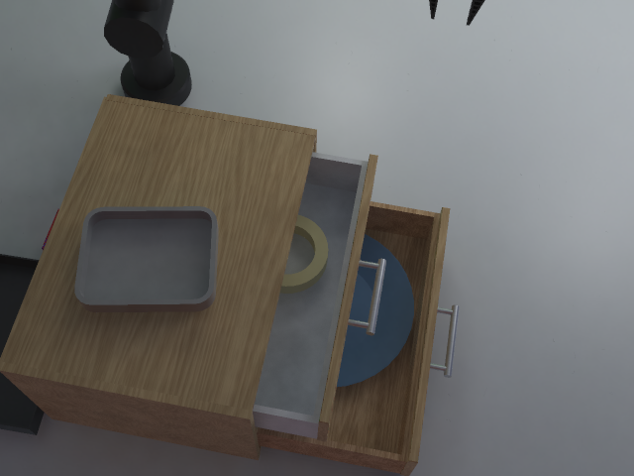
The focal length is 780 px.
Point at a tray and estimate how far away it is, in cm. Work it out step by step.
Location: (148, 259)
Opposite edges: (78, 259), (217, 259)
Apparent size = 217 - 78 = 139 px
Physical size ≈ 16.6 cm
Distance = focal length × physical size / apparent size = 780 × 16.6 / 139 = 93.2 cm
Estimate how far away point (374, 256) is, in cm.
117.8
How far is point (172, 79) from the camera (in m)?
1.317
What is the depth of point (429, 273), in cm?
110.6
